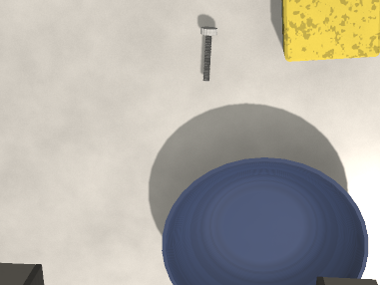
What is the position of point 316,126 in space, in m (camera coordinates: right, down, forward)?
(0.098, -0.013, 0.395)

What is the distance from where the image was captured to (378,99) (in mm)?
382

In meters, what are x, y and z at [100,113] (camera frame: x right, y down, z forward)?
(-0.070, -0.023, 0.412)

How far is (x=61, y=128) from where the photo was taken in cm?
42.0

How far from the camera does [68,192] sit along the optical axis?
0.44 meters

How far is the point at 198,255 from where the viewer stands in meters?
0.43

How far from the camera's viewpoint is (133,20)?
15.04 inches

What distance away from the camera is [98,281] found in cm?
47.3

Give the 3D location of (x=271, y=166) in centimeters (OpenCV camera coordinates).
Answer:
(6.1, 1.8, 39.0)

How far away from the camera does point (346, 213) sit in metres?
0.39

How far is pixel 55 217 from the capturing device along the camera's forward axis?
452 mm

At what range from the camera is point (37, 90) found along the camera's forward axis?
16.18 inches

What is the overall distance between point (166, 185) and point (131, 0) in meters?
0.15

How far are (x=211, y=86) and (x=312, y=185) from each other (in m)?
0.11
